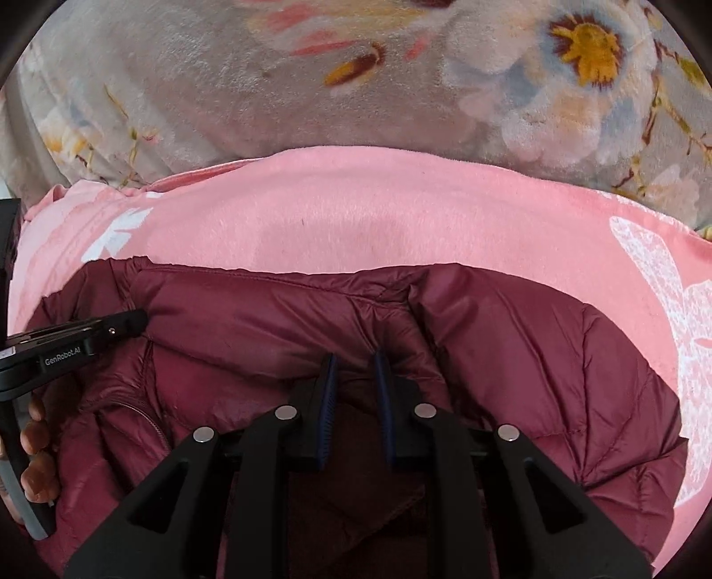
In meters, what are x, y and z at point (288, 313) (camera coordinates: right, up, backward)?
(-0.030, -0.011, -0.121)

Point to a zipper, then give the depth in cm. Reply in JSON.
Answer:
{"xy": [147, 416], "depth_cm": 10.4}

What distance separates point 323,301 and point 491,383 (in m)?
0.078

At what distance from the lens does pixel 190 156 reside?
9.85 inches

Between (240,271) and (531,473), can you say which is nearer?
(531,473)

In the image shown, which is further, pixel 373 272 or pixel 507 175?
pixel 507 175

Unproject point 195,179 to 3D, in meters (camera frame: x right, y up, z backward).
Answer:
(-0.188, 0.128, -0.263)

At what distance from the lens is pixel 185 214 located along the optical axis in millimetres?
209

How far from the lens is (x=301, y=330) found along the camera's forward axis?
119 mm

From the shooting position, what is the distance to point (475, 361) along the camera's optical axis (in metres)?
0.090

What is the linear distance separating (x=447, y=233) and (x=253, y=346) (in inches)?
4.74

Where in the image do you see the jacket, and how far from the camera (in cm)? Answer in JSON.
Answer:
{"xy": [511, 338], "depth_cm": 9.1}

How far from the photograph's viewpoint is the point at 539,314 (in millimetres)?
95

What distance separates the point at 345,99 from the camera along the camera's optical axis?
0.178 m

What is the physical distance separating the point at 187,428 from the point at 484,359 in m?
0.142

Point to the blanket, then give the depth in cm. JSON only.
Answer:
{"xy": [378, 214], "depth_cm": 16.4}

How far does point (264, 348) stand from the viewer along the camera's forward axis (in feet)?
0.381

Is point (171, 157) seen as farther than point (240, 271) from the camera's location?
Yes

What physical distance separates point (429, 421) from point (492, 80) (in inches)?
8.56

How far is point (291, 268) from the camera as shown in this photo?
153mm
